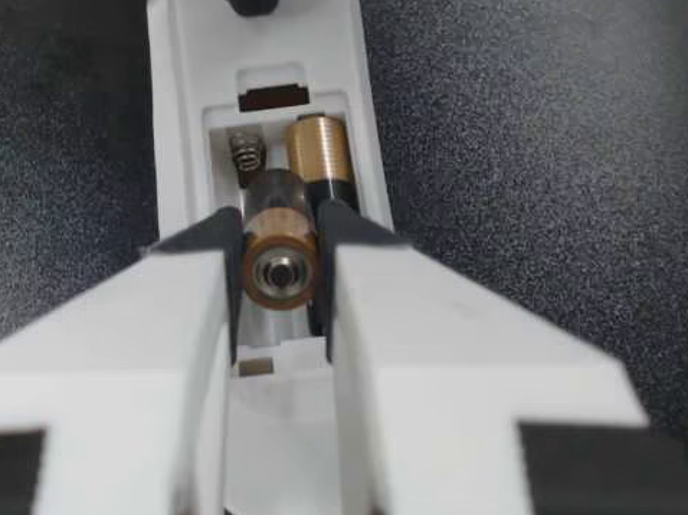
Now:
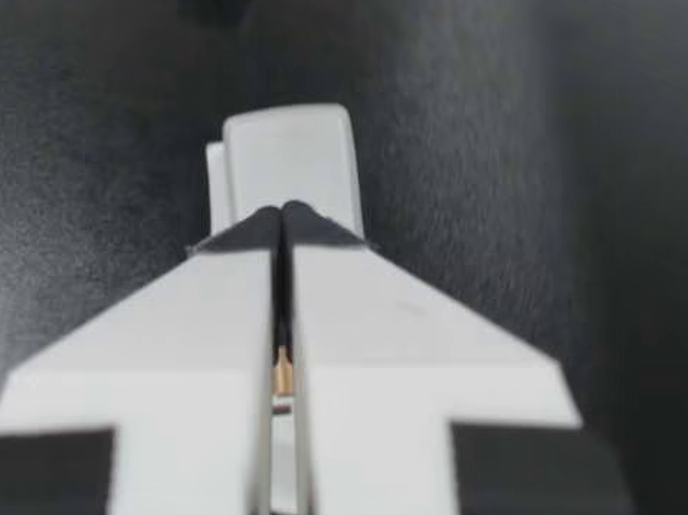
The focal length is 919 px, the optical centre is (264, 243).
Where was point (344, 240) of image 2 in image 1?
on the gripper
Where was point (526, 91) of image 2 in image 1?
out of view
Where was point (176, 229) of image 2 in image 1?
[104, 117]
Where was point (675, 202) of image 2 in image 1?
out of view
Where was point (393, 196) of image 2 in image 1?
[414, 63]
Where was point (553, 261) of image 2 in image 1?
[649, 146]
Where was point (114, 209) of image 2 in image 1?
[16, 92]
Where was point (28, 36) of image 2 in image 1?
out of view
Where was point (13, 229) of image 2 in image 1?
out of view
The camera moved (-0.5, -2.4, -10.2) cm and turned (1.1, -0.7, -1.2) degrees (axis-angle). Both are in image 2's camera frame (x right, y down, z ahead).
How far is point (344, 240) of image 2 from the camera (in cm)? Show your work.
Same point in image 1: it moves with the camera, so can't triangulate
Estimated depth ~ 10.2 cm
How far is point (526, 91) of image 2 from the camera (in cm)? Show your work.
Same point in image 1: out of view, so can't triangulate
Estimated depth ~ 35.5 cm
